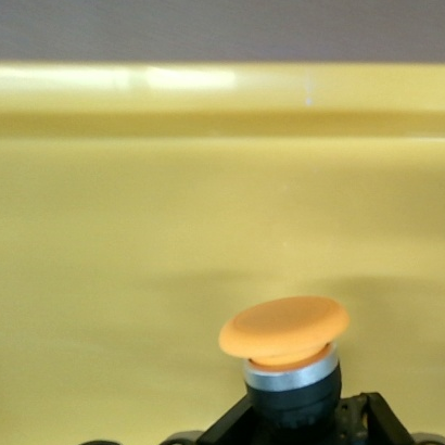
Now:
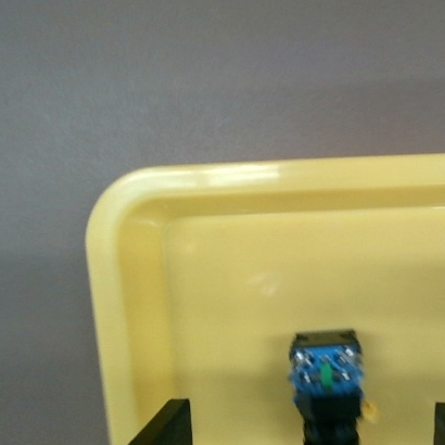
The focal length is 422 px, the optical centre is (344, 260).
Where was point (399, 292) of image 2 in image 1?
[164, 248]
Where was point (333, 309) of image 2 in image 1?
[83, 266]
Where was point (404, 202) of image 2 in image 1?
[149, 131]
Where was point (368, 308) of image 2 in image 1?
[127, 267]
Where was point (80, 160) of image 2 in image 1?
out of view
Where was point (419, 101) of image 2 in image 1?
out of view
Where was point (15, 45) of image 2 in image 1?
out of view
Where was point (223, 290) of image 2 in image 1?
out of view
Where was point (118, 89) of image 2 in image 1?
out of view
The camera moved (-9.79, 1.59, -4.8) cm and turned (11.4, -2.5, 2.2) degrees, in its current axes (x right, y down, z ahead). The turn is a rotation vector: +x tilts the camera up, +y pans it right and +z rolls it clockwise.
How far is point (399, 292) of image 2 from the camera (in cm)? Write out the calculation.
Match in image 1: (164, 248)
Lens distortion: small
Corrected for the turn = (164, 248) rotated by (-11.4, 2.5, -2.2) degrees = (184, 339)
Disparity in x = 184 − 399 = -215 px
Pixels from centre = 184 − 344 = -160 px
Depth = (focal length × move right − pixels from centre × move ahead) ÷ disparity = (422 × (-9.79) − (-160) × (-4.8)) ÷ (-215) = (-4131.38 − 768) ÷ (-215) = -4899.38 ÷ (-215) = 22.8 cm
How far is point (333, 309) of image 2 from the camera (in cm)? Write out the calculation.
Match in image 1: (83, 266)
Lens distortion: small
Corrected for the turn = (83, 266) rotated by (-11.4, 2.5, -2.2) degrees = (104, 360)
Disparity in x = 104 − 333 = -229 px
Pixels from centre = 104 − 344 = -240 px
Depth = (focal length × move right − pixels from centre × move ahead) ÷ disparity = (422 × (-9.79) − (-240) × (-4.8)) ÷ (-229) = (-4131.38 − 1152) ÷ (-229) = -5283.38 ÷ (-229) = 23.1 cm
